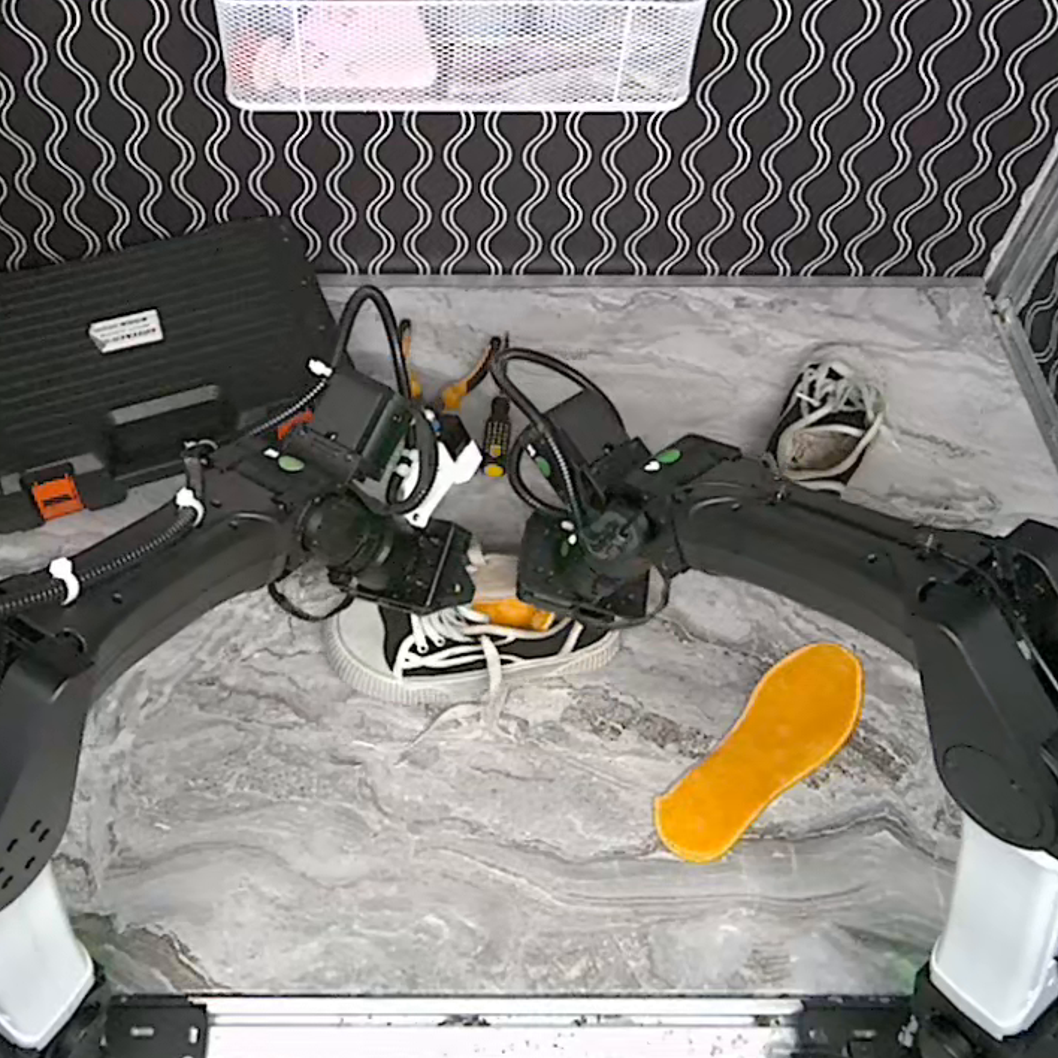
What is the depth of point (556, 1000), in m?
0.792
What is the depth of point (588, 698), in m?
0.933
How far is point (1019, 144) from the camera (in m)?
1.132
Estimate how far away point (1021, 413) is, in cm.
112.6
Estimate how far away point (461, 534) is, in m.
0.785
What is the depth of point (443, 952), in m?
0.810
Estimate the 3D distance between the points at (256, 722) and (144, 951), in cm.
18.5
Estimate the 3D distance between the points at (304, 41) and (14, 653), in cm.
56.8
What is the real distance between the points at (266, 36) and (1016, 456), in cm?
81.2
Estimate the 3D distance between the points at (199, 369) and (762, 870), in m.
0.649
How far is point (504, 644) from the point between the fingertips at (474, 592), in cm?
4.8
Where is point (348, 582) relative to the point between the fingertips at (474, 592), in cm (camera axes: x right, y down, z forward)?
-9.2, -2.5, -10.5
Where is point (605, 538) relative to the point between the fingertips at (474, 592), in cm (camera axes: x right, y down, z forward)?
7.6, -6.2, -16.2
